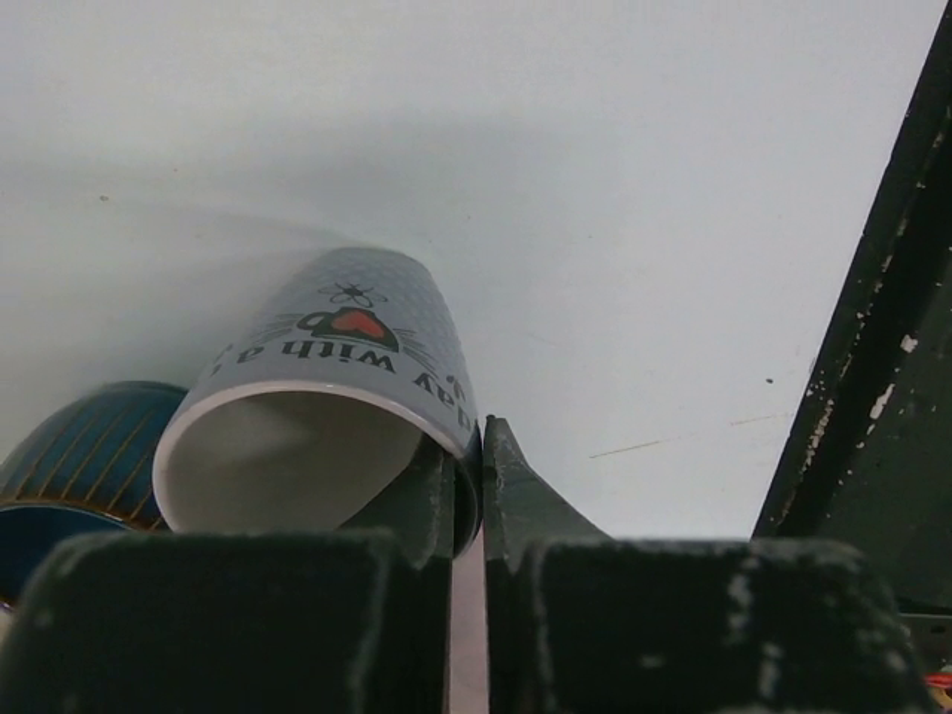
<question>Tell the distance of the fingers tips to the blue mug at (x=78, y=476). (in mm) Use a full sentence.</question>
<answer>From the fingertips, the distance to the blue mug at (x=78, y=476) comes to 122 mm.</answer>
